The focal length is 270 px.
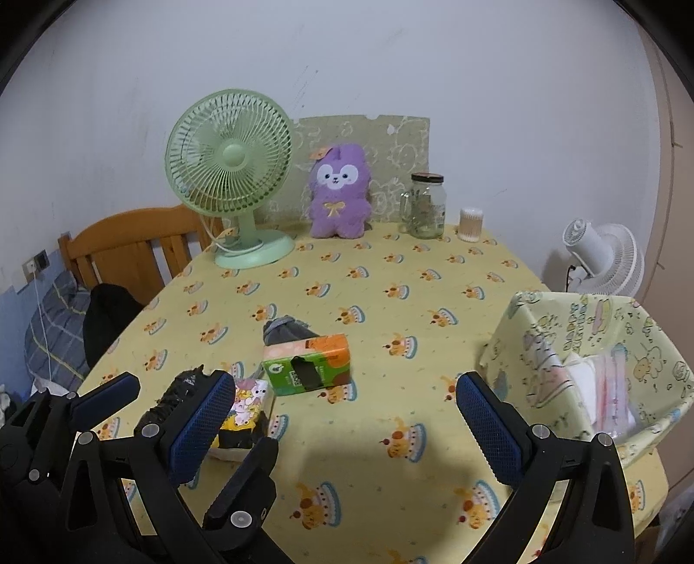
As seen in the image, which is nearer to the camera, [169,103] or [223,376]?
[223,376]

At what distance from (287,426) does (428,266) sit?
1.148 ft

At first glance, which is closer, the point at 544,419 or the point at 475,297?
the point at 544,419

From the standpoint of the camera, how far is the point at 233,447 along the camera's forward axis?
16.4cm

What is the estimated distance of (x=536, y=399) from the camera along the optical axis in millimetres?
131

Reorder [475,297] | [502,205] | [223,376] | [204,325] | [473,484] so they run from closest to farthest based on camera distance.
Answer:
[223,376], [473,484], [204,325], [475,297], [502,205]

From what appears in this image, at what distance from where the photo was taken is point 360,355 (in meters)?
0.28

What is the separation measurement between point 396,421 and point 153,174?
860mm

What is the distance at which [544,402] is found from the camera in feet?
0.40

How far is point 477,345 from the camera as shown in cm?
27.7

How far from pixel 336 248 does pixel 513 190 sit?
515mm

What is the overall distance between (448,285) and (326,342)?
25.1cm

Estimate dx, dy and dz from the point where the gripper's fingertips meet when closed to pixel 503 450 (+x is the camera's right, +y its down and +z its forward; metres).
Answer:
(0.049, 0.012, -0.066)

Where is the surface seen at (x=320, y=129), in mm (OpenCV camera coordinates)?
(-58, -401, 544)

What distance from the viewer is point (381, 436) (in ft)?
0.64

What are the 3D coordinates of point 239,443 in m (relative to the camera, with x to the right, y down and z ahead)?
(-0.079, 0.109, 0.167)

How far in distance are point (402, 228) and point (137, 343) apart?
0.59 meters

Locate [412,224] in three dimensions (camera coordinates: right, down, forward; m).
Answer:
(0.149, -0.163, 0.566)

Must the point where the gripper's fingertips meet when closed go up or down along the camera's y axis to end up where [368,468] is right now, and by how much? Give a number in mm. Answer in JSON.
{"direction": "down", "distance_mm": 93}

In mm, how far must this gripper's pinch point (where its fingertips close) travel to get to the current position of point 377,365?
143

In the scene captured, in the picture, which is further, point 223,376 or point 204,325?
point 204,325

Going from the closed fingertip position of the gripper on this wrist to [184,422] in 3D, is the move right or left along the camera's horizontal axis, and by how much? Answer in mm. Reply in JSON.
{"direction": "left", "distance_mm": 54}

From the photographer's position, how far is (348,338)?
30.4 cm

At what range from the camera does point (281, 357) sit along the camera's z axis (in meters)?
0.21

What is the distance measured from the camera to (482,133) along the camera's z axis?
51.2 centimetres

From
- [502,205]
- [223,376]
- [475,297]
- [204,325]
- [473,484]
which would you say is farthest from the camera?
[502,205]

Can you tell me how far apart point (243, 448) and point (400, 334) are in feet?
0.68
